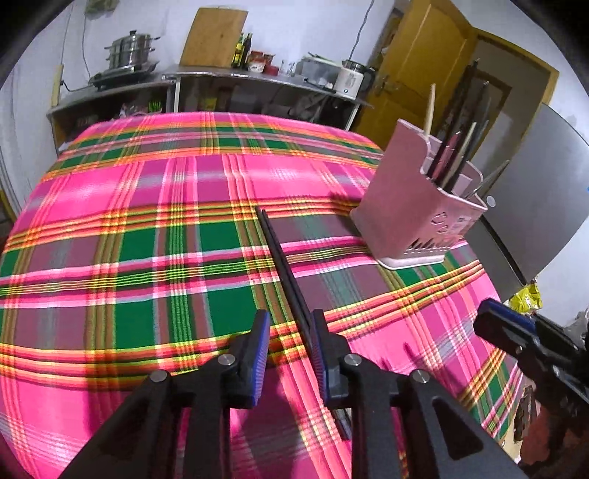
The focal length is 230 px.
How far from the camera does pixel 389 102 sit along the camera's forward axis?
1.184 m

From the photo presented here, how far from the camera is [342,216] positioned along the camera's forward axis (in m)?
0.275

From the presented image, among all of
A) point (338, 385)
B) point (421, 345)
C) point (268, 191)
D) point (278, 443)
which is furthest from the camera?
point (268, 191)

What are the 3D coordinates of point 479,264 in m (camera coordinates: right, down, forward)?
(0.360, 0.012, 0.325)

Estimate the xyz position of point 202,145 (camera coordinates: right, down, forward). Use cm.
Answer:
(-13.8, -17.4, 29.9)

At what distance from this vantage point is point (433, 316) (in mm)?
216

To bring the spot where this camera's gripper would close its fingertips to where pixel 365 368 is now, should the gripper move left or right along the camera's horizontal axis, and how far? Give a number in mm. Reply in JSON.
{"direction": "right", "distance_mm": 27}

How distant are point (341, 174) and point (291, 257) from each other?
207mm

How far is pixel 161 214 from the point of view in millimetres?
198

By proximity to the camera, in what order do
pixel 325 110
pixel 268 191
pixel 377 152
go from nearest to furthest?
pixel 268 191 → pixel 377 152 → pixel 325 110

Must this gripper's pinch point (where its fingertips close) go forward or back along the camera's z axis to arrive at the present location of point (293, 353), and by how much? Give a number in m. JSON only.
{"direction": "forward", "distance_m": 0.027}

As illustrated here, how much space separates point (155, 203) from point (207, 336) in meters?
0.153

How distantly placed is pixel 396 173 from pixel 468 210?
0.097 metres

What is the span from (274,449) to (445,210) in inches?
9.79

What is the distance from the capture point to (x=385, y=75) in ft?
3.273

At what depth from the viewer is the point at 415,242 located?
0.222 meters

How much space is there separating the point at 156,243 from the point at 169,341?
3.59 inches

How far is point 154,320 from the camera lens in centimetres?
14.0

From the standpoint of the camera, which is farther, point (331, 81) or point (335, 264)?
point (331, 81)

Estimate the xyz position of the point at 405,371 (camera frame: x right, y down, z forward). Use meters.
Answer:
(0.102, 0.103, 0.167)

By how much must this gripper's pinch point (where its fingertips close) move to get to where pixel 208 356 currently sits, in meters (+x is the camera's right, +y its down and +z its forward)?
(-0.057, 0.033, 0.008)

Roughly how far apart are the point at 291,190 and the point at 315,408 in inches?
9.38

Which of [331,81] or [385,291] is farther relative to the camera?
[331,81]

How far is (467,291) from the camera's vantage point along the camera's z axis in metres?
0.266

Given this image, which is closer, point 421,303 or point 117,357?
point 117,357

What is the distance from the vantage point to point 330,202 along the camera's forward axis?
0.284 m

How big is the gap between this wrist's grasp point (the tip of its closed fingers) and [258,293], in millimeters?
57
